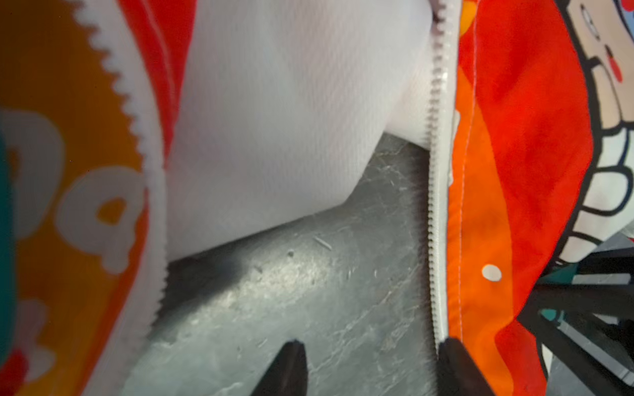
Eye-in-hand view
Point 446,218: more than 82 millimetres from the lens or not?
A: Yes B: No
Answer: A
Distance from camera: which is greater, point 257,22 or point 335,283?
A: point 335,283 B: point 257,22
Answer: A
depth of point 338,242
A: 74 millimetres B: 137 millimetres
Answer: B
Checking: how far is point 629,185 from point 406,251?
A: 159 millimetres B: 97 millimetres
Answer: B
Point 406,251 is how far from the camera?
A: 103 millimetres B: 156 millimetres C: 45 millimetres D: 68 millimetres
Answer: B
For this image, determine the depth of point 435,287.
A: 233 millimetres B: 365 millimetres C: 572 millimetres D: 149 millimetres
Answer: D
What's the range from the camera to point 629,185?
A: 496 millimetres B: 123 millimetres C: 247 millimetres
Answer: B
